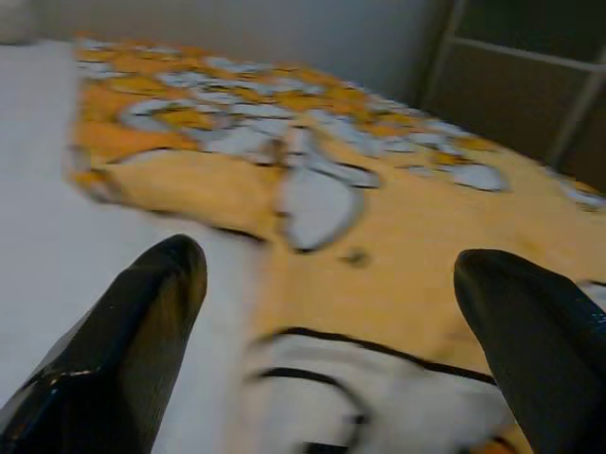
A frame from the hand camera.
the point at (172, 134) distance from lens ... 569 millimetres.
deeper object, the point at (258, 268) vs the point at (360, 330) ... The point at (258, 268).
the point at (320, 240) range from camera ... 351 millimetres.
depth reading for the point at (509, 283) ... 80 millimetres.
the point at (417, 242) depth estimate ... 365 millimetres.
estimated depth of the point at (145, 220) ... 382 millimetres.
